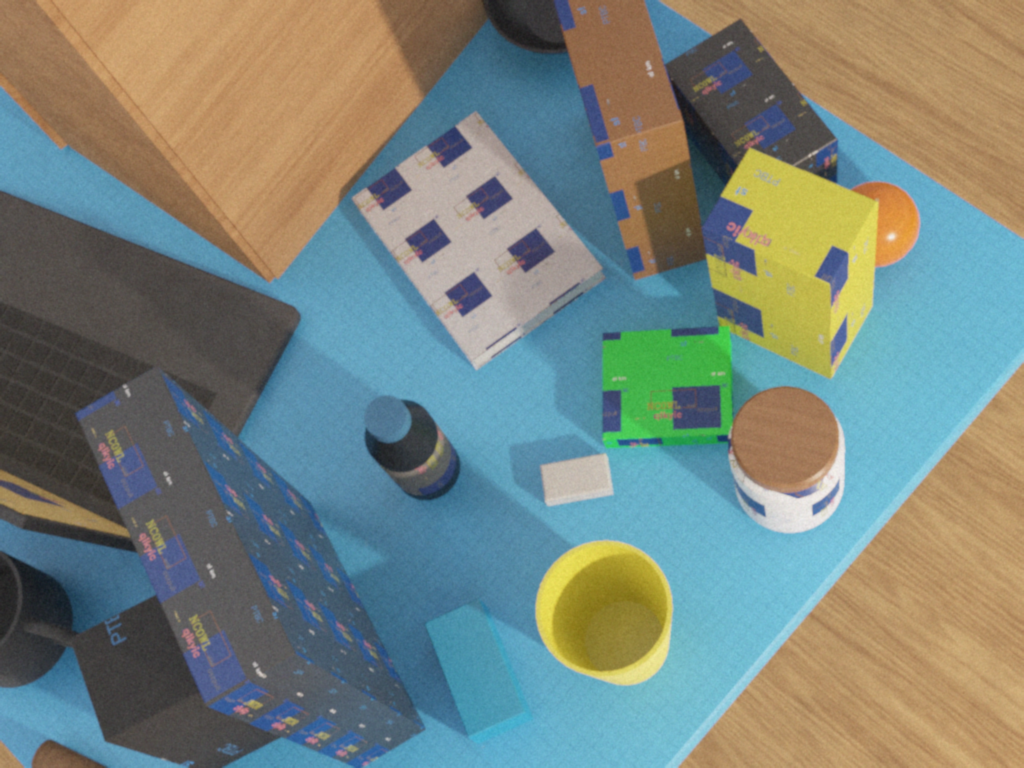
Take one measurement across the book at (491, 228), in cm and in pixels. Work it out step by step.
Physical size ≈ 12.3 cm
Edges: (414, 285), (541, 192)
Size in pixels = √((541 − 414)² + (285 − 192)²) = 157 px
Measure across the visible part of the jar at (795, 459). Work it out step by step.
Physical size ≈ 7.4 cm
Edges: (729, 459), (843, 459)
Size in pixels = 843 − 729 = 114 px
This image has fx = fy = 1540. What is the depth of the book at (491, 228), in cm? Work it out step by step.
Distance = focal length × physical size / size in pixels = 1540 × 12.3 / 157 = 120.6 cm
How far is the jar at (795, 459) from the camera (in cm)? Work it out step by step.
Distance = focal length × physical size / size in pixels = 1540 × 7.4 / 114 = 100.0 cm
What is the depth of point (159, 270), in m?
1.247
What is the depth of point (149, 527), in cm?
86.2
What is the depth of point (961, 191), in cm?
189.9
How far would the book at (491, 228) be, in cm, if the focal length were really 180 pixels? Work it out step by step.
Distance = focal length × physical size / size in pixels = 180 × 12.3 / 157 = 14.1 cm
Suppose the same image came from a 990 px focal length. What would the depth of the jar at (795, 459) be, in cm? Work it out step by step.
Distance = focal length × physical size / size in pixels = 990 × 7.4 / 114 = 64.3 cm
